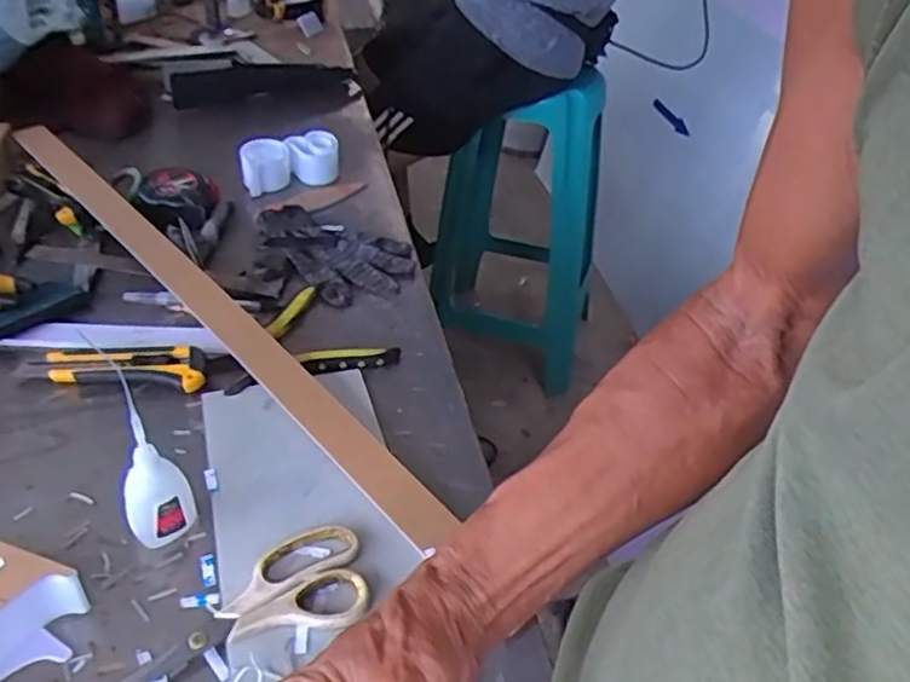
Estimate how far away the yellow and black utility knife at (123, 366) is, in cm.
66.8
